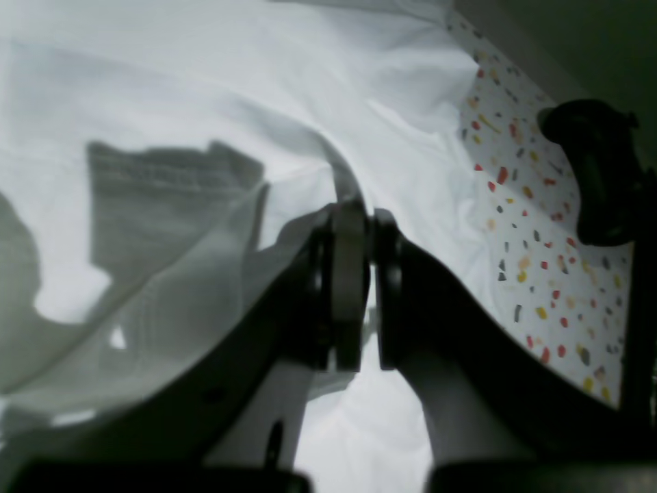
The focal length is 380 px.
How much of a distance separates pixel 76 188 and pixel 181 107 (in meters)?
0.058

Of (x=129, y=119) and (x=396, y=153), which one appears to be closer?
(x=129, y=119)

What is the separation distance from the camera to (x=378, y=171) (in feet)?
0.775

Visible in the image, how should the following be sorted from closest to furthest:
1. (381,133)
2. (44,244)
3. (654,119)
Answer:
(44,244), (381,133), (654,119)

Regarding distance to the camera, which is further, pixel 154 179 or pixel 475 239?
pixel 475 239

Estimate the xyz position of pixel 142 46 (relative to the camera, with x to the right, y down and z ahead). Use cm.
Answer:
(-9.3, -10.1, 19.7)

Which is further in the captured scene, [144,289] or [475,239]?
[475,239]

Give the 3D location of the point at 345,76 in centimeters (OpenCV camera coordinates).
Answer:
(1.1, -11.0, 24.3)

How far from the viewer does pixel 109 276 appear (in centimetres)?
16.2

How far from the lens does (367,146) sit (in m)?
0.238

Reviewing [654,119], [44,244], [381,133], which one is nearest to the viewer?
[44,244]

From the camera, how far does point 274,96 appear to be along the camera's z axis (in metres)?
0.223

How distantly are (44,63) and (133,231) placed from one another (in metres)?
0.086

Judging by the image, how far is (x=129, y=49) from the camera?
0.627 feet

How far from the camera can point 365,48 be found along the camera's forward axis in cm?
24.7

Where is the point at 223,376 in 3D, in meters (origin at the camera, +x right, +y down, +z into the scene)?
(-0.016, 0.020, 0.061)

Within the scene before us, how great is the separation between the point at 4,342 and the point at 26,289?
19 millimetres

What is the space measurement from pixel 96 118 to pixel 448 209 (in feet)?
0.657

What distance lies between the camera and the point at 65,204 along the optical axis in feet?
0.535

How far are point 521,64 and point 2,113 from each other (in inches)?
15.54

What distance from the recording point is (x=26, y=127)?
0.173 metres

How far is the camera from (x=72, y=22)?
18.8cm

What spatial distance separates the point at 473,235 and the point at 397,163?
7.5cm
